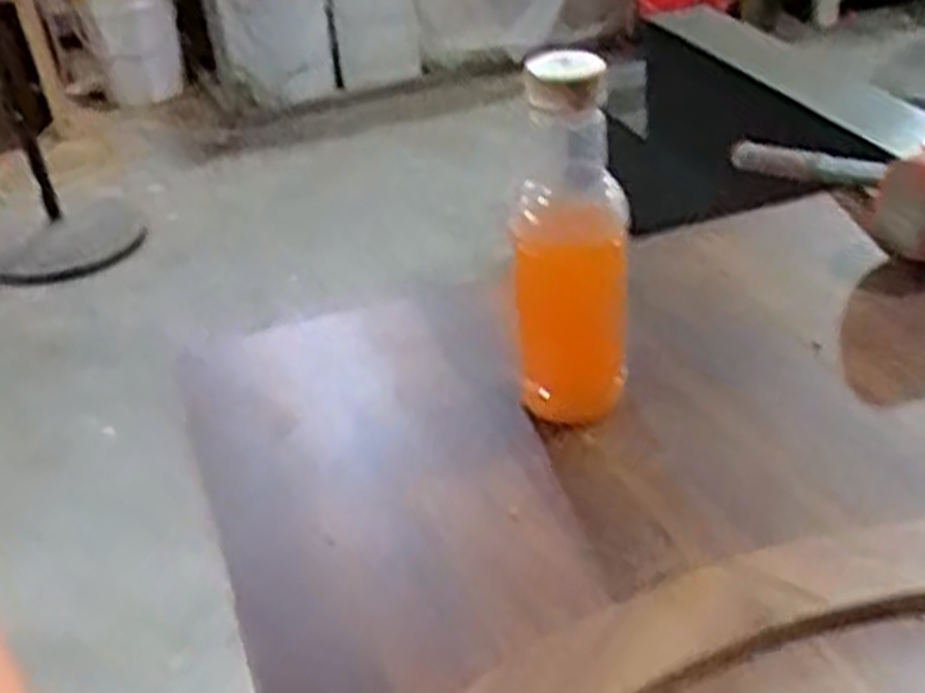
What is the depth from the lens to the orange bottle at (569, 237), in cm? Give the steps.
Opposite edges: (569, 48), (569, 425)
True size parallel to the image plane ≈ 22.2 cm
Size in pixels = 425 − 48 = 377 px
Focal length ≈ 1090 px
Depth = focal length × true size / size in pixels = 1090 × 22.2 / 377 = 64.2 cm
